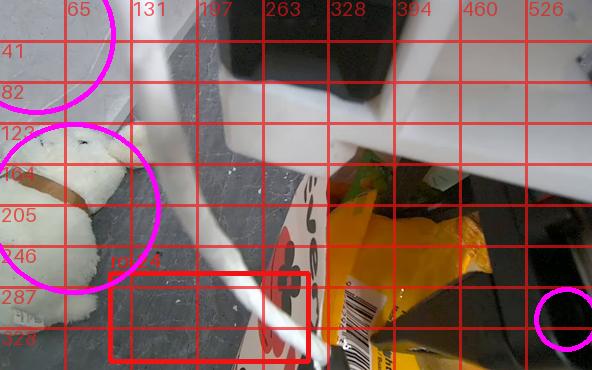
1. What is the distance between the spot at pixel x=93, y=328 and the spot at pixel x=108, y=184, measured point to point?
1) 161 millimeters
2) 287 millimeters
1) 161 millimeters
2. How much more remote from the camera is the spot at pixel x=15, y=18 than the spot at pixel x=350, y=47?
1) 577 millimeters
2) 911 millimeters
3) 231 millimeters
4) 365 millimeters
4) 365 millimeters
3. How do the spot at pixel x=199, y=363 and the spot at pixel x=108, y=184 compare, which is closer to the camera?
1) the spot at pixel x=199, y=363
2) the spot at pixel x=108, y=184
1) the spot at pixel x=199, y=363
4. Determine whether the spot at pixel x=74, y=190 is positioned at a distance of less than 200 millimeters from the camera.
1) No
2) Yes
1) No
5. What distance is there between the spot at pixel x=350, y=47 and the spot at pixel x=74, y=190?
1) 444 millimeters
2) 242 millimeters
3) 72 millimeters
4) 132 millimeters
1) 444 millimeters
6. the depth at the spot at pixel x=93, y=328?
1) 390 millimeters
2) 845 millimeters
1) 390 millimeters
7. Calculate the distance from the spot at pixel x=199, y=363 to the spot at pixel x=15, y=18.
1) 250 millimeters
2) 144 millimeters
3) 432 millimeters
3) 432 millimeters
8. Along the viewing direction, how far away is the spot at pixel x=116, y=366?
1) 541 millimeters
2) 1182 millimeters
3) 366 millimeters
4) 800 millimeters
3) 366 millimeters
